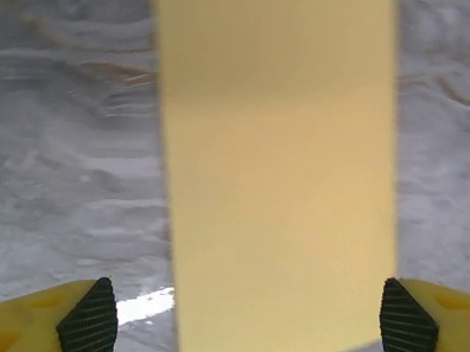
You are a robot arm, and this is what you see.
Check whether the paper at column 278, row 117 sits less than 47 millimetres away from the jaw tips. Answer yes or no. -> No.
